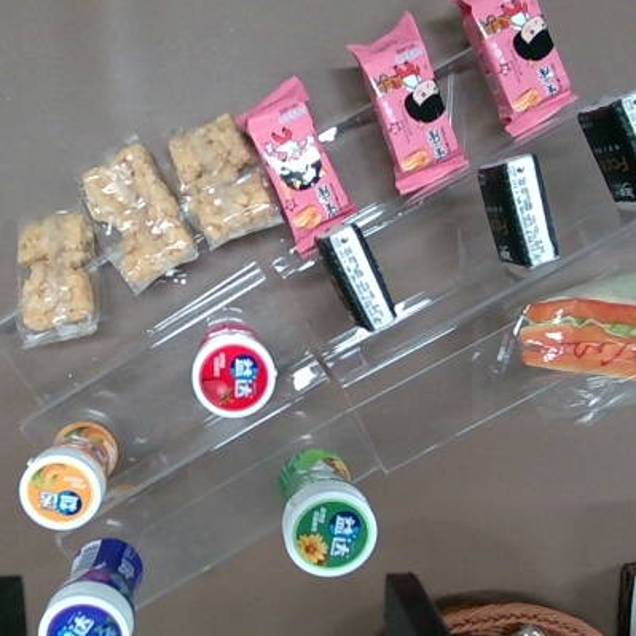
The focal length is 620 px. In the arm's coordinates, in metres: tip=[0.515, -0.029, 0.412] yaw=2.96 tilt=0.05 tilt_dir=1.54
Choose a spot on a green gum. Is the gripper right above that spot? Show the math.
Green gum: at (330, 526)
Spot straight below the gripper: (232, 381)
Offset right in the image ≈ 0.055 m
Offset up in the image ≈ -0.075 m
Image right, in the arm's axes = (cos(yaw), sin(yaw)) = (cos(2.96), sin(2.96)) = (-0.984, 0.181)
Image up, in the arm's axes = (-sin(yaw), cos(yaw)) = (-0.181, -0.984)
Move = offset right · image right + offset up · image up = 0.055 · (-0.984, 0.181) + (-0.075) · (-0.181, -0.984) = (-0.041, 0.084) m
Goal = tip + move = (0.515, -0.029) + (-0.041, 0.084) = (0.474, 0.055) m
Distance to move = √((-0.041)² + 0.084²) = 0.093 m
Lined up (within 0.02 m)? 0.093 ≥ 0.02, so no
